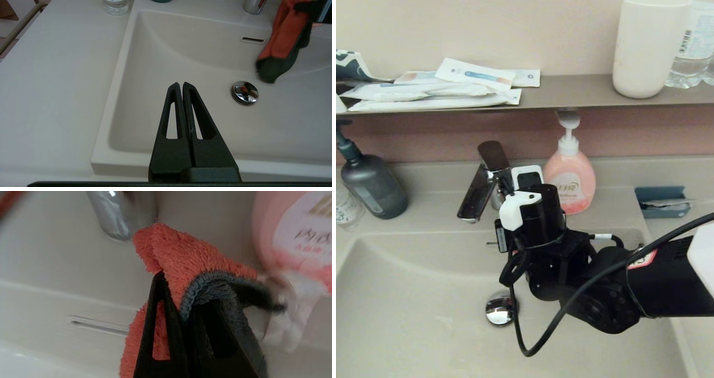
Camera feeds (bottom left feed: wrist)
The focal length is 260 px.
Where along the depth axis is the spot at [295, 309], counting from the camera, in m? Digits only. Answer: 0.17
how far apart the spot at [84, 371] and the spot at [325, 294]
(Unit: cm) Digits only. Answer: 25
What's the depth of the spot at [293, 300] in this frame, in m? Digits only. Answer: 0.17
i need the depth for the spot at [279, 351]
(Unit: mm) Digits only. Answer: 179
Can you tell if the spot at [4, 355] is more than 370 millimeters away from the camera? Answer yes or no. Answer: No.
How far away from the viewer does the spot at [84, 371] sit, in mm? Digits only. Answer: 290
